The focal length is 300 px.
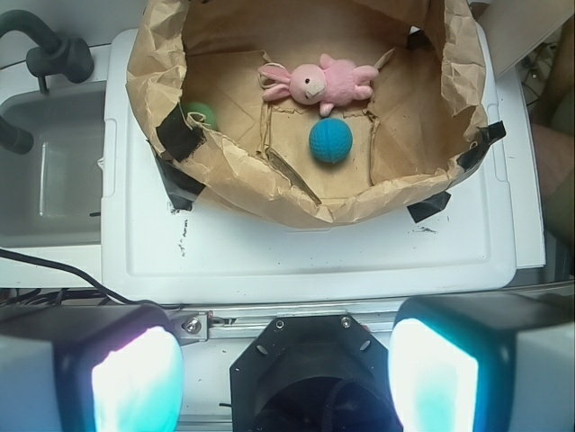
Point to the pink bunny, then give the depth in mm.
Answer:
[317, 81], 264 mm

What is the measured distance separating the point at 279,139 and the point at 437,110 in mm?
157

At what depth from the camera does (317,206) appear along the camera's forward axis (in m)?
0.162

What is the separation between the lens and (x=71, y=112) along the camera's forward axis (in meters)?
0.327

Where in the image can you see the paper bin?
(297,201)

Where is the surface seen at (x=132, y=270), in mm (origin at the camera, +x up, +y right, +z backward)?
(-49, -138, -287)

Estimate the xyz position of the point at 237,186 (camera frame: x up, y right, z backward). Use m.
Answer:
(0.020, -0.021, -0.174)

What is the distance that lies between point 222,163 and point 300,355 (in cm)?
16.5

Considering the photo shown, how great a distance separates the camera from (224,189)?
0.604 feet

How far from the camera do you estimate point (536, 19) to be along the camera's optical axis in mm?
222

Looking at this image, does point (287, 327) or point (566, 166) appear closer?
point (287, 327)

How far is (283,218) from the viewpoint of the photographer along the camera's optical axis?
0.578 ft

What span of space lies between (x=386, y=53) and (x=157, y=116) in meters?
0.220

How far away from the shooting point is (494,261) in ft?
0.902

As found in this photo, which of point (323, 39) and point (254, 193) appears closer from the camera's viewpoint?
point (254, 193)

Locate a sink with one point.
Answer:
(49, 172)

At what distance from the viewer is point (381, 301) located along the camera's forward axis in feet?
0.915

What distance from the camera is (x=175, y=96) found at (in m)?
0.182

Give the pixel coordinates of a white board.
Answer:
(306,253)

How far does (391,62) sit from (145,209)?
28.5cm

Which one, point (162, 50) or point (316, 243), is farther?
point (316, 243)
